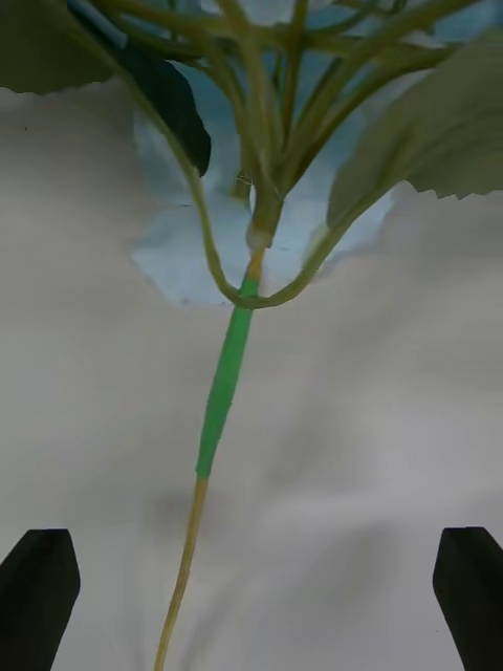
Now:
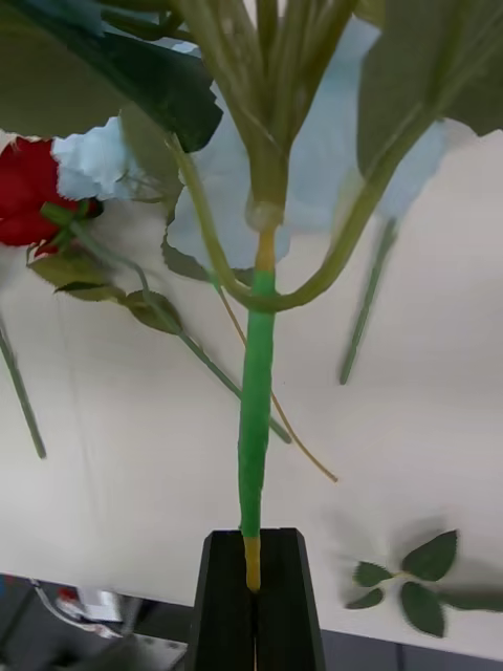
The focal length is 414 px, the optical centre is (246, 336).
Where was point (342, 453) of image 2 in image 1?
out of view
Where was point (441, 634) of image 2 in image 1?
out of view
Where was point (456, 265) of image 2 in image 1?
[16, 240]
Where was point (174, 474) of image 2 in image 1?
out of view
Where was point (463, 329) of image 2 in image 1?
[102, 376]
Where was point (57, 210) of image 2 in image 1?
out of view
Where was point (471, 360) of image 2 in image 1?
[149, 435]
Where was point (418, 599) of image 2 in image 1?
out of view
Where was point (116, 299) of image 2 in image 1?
out of view
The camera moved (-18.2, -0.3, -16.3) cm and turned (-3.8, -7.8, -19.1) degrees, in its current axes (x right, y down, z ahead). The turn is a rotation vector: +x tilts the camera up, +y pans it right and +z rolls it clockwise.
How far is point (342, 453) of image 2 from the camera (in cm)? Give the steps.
Same point in image 1: out of view, so can't triangulate
Depth by eye ~ 33.7 cm
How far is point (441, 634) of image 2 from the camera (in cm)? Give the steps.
Same point in image 1: out of view, so can't triangulate
Depth by eye ~ 34.5 cm
